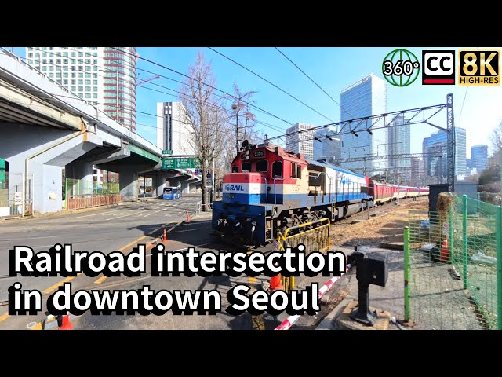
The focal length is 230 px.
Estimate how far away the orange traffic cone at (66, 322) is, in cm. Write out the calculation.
Edge pixels: (66, 314), (66, 329)
True size ≈ 24.1 cm
Size in pixels = 329 - 314 = 15 px
Depth = focal length * true size / size in pixels = 230 * 24.1 / 15 = 369.5 cm
